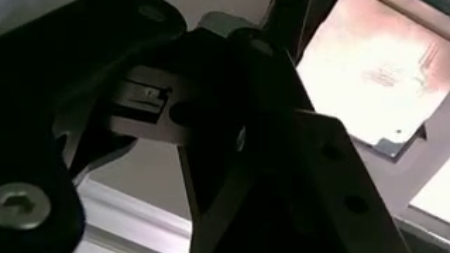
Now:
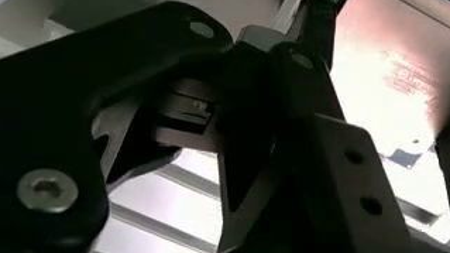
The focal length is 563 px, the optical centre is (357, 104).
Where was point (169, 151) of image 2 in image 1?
on the gripper
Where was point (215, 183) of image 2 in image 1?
out of view
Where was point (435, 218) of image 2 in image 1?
out of view
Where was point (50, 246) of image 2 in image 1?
on the gripper
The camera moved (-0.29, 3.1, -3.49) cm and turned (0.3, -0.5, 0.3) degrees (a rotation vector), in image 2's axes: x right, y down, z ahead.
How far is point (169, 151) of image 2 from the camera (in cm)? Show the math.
In image 1: it moves with the camera, so can't triangulate
Estimated depth ≈ 10.3 cm
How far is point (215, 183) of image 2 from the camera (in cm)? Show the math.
In image 1: out of view, so can't triangulate
Estimated depth ≈ 27.9 cm
